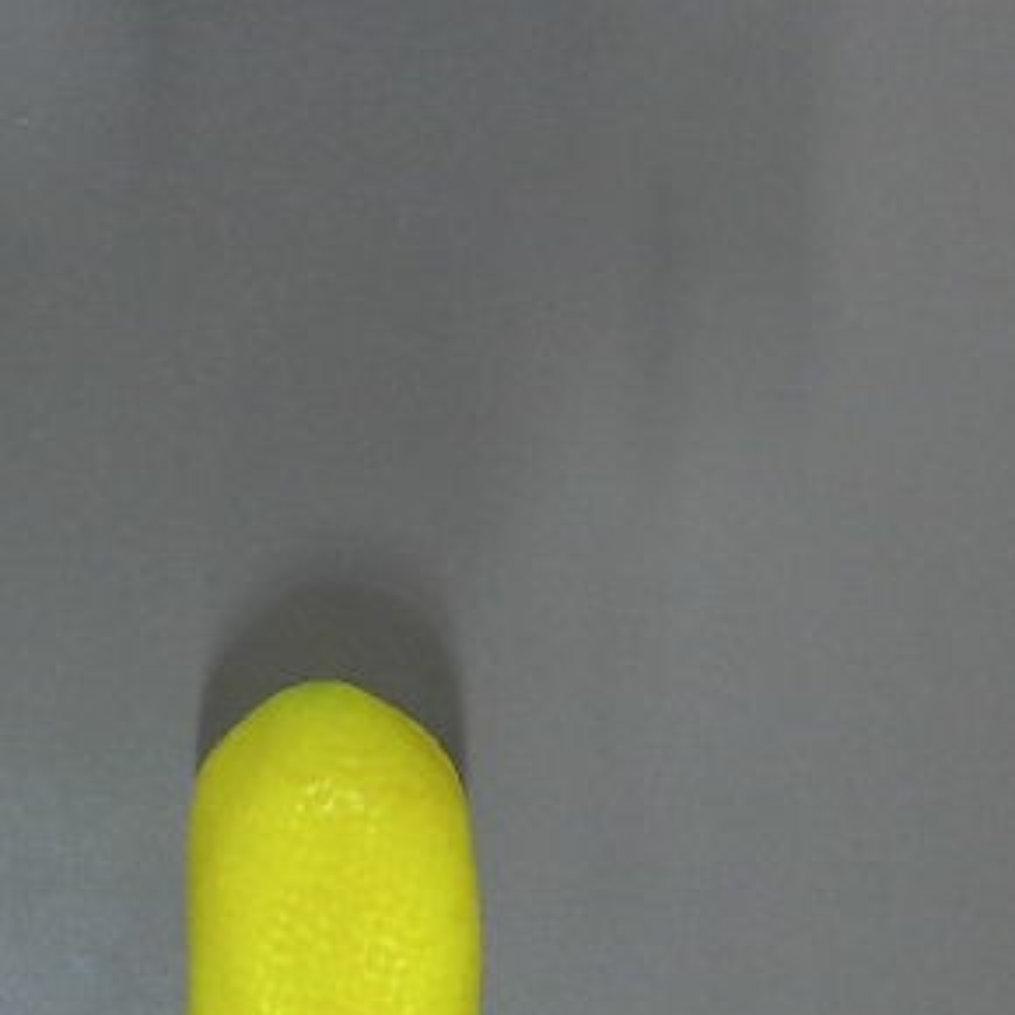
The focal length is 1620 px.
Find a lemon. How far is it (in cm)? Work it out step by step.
Pixel: (330, 862)
Endpoints: (190, 925), (477, 925)
Span in pixels = 477 - 190 = 287 px
True span ≈ 4.9 cm
Distance from the camera = focal length · true span / span in pixels = 1620 · 4.9 / 287 = 27.7 cm
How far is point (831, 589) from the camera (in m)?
0.320
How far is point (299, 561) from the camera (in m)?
0.312
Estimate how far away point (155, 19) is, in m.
0.311
